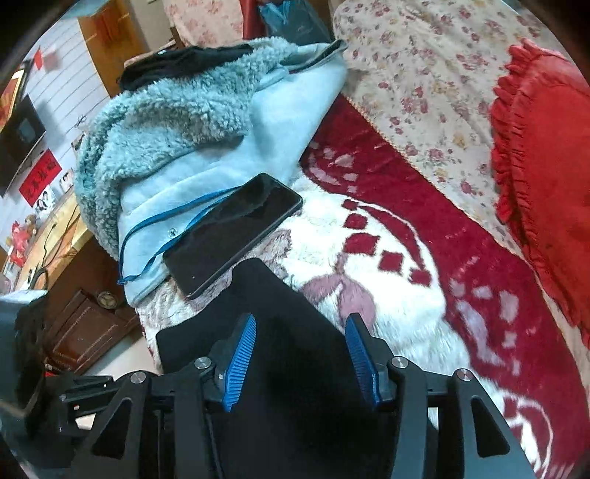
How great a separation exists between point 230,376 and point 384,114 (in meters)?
0.435

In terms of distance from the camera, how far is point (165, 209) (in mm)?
228

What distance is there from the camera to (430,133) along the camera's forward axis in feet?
0.991

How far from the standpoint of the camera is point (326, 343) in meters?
0.130

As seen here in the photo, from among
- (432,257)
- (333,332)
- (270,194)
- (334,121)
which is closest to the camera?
(333,332)

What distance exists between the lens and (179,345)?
148 mm

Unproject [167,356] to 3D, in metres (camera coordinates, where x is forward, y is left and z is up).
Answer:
(0.143, 0.099, -0.073)

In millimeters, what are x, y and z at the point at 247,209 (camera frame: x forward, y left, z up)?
(242, 54, 58)

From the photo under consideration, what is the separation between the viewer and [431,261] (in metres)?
0.174

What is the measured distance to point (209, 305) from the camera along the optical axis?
0.553 feet

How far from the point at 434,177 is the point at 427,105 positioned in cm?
15.1

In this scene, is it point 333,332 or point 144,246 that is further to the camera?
point 144,246

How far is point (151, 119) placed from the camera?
20.0cm

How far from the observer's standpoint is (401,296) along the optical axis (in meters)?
0.161

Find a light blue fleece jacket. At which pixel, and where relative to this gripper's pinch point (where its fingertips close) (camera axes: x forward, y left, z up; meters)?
(221, 122), offset (0.077, 0.084, 0.190)

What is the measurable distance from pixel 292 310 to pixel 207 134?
0.729 feet

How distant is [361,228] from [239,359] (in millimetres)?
169

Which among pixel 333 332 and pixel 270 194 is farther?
pixel 270 194
